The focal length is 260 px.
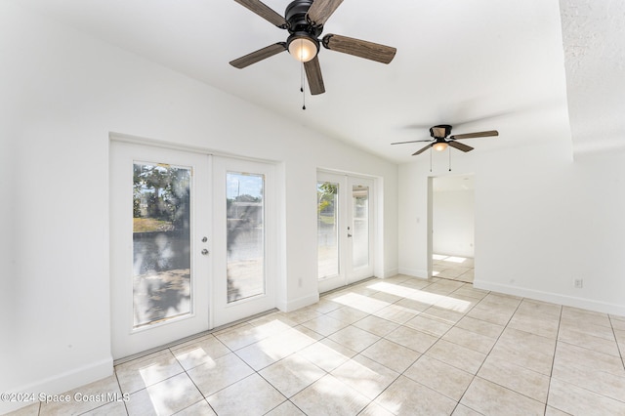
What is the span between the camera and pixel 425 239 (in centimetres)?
539

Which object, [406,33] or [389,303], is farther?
[389,303]

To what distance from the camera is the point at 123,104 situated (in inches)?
93.7

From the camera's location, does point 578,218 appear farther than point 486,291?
No

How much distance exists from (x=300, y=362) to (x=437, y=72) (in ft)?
9.81

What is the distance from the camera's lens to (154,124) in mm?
2559

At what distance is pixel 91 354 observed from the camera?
2.20 meters

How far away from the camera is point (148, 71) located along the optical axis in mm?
2523

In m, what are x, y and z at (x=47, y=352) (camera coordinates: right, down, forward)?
(-2.09, 1.13, 2.02)

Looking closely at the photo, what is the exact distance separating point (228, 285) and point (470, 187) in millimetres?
7420

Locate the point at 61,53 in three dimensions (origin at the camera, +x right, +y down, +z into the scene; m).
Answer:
(-2.06, -1.27, 2.11)

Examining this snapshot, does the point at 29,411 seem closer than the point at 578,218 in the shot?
Yes

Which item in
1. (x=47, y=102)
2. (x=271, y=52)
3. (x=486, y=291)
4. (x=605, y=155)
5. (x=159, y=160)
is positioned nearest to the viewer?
(x=271, y=52)

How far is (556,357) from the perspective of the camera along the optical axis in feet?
8.30

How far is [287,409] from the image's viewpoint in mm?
1878

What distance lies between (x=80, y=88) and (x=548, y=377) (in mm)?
4729

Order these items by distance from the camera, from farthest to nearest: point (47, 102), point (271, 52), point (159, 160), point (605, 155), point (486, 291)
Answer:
point (486, 291) → point (605, 155) → point (159, 160) → point (47, 102) → point (271, 52)

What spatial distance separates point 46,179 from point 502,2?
3477 millimetres

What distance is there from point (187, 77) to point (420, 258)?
5.17m

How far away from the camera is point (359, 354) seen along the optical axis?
2588 mm

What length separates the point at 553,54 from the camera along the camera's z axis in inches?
78.0

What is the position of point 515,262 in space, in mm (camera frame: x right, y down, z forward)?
(3455, 924, 4387)

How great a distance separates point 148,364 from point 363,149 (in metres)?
4.34
